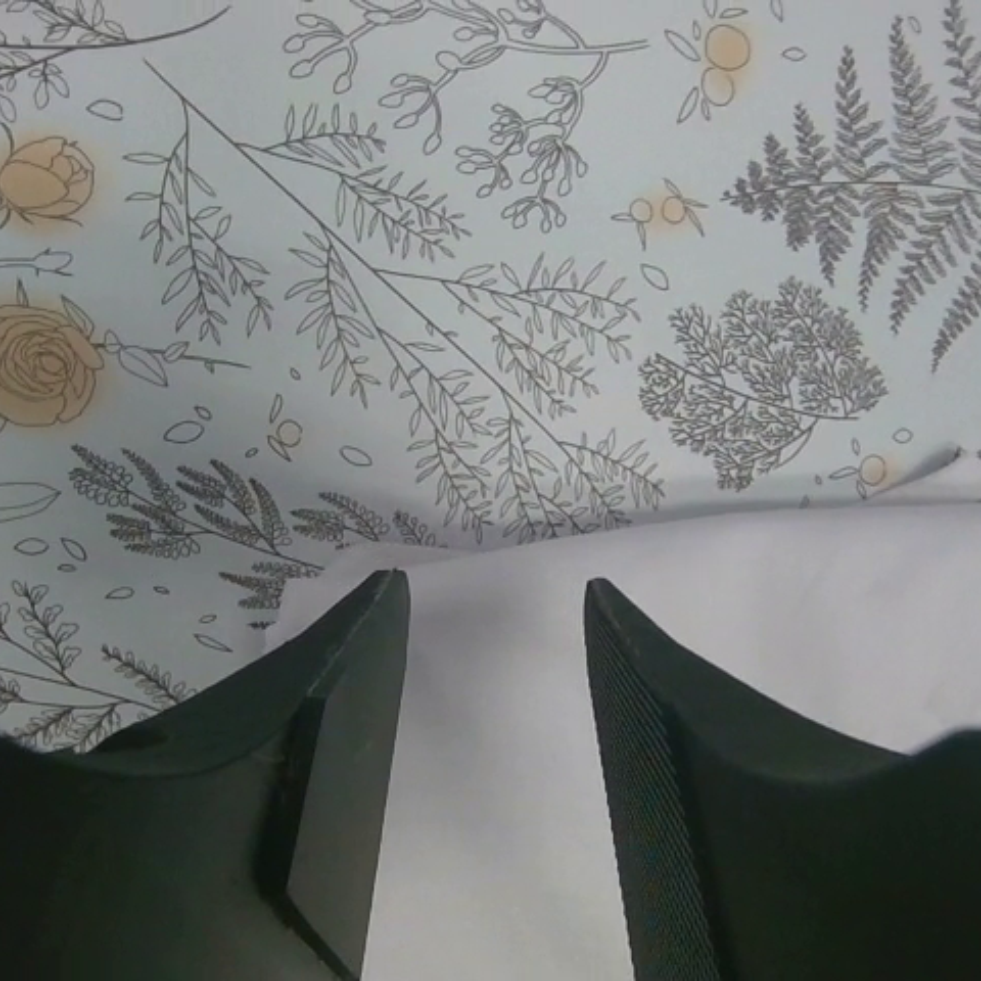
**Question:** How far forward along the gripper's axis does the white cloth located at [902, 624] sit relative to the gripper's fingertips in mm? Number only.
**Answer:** 36

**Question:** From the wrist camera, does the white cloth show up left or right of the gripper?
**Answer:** right

